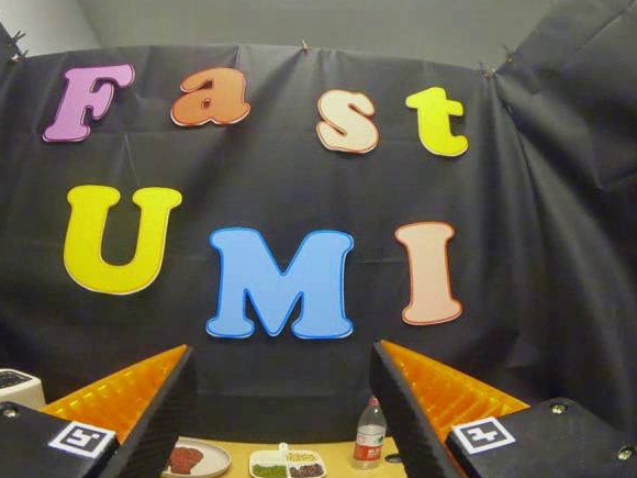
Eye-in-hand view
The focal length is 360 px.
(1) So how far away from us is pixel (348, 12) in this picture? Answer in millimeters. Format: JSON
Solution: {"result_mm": 1919}
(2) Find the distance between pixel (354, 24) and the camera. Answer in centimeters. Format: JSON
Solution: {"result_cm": 203.6}
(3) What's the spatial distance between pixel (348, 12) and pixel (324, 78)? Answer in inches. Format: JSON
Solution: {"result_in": 58.8}
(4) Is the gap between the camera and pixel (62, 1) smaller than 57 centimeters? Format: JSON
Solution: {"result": false}
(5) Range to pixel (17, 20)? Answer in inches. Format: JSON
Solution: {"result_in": 41.2}
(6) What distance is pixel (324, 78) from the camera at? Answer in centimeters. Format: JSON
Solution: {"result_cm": 99.1}
